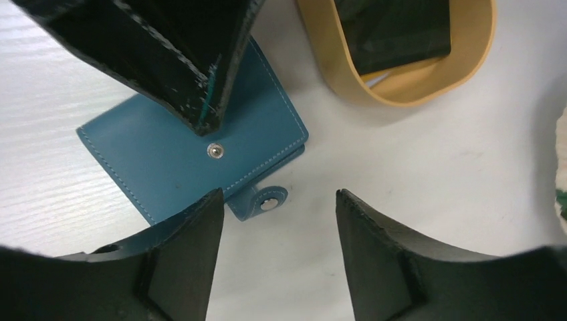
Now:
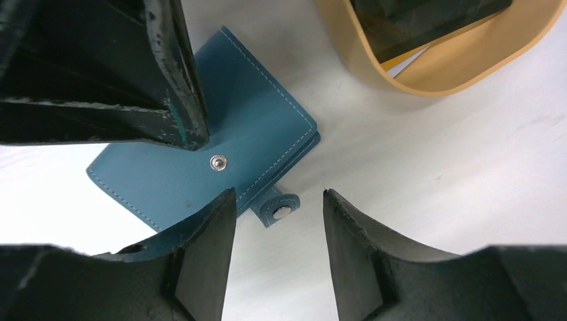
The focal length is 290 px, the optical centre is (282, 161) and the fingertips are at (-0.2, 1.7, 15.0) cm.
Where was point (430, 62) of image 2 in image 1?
[393, 85]
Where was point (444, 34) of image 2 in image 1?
[403, 64]
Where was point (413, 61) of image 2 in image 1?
[379, 82]
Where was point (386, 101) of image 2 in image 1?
[356, 117]
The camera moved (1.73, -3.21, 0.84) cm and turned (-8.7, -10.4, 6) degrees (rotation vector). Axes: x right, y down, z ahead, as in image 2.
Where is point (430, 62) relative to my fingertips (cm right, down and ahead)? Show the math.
Same point in image 1: (393, 85)
Lens distortion: small
Corrected for the turn = (393, 85) rotated by (8.7, 10.4, -6) degrees = (455, 9)
Shift in y = 9 - 62 = -53 px
Pixels from centre = 9 - 161 = -152 px
Depth = (focal length * move down - pixels from centre * move ahead) / shift = (290 * (-3.21) - (-152) * 0.84) / (-53) = (-930.9 - (-127.68)) / (-53) = -803.22 / (-53) = 15.2 cm
Right of the camera = (x - centre x) * depth / focal length = (430 - 282) * 15.2 / 290 = 7.8 cm
Down from the camera = (y - centre y) * depth / focal length = (62 - 161) * 15.2 / 290 = -5.2 cm
From the fingertips = (right, down, depth) - fingertips = (7.8, -5.2, 15.2) - (-0.2, 1.7, 15.0) = (8.0, -6.9, 0.2) cm
Between the fingers? no
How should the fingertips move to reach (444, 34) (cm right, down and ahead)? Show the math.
Same point in image 1: (403, 64)
Lens distortion: small
Corrected for the turn = (403, 64) rotated by (8.7, 10.4, -6) degrees = (467, -19)
Shift in y = -19 - 34 = -53 px
Pixels from centre = -19 - 161 = -180 px
Depth = (focal length * move down - pixels from centre * move ahead) / shift = (290 * (-3.21) - (-180) * 0.84) / (-53) = (-930.9 - (-151.2)) / (-53) = -779.7 / (-53) = 14.7 cm
Right of the camera ≈ 8.4 cm
Down from the camera ≈ -6.5 cm
From the fingertips = (right, down, depth) - fingertips = (8.4, -6.5, 14.7) - (-0.2, 1.7, 15.0) = (8.6, -8.2, -0.3) cm
Between the fingers? no
